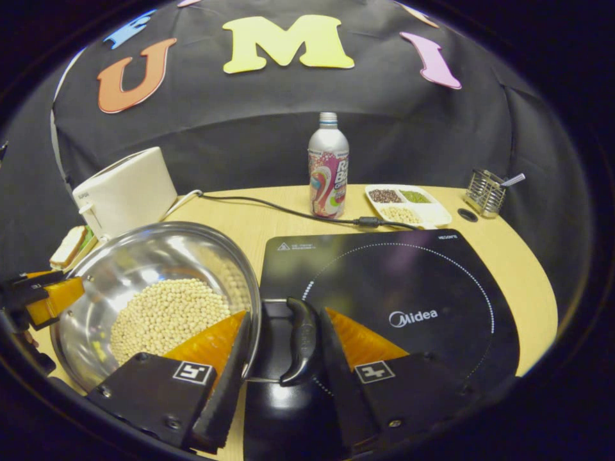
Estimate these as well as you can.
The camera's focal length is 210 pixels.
| point (264, 196) depth estimate | 43.8cm. |
| point (298, 273) depth value | 19.8cm. |
| less depth (point (312, 266) vs point (305, 348)) | Point (305, 348). |
